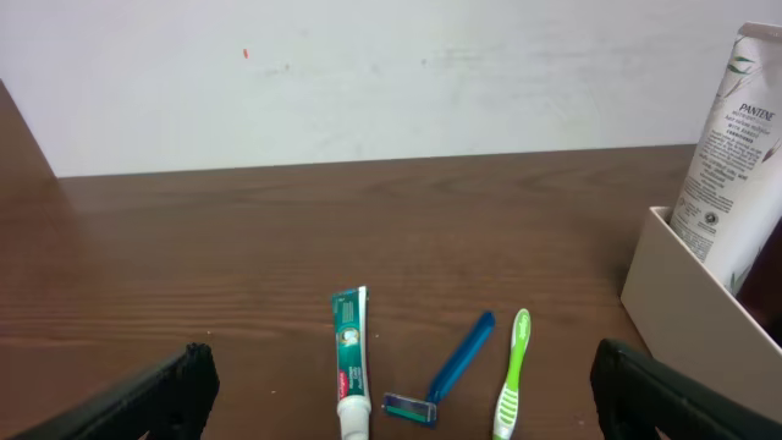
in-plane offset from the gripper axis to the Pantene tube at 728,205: Right 19.5 cm, down 2.0 cm
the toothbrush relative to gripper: Right 7.2 cm, down 14.6 cm, forward 10.1 cm
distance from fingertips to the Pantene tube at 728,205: 24.1 cm
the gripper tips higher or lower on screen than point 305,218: Lower
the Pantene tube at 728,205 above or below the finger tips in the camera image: Above
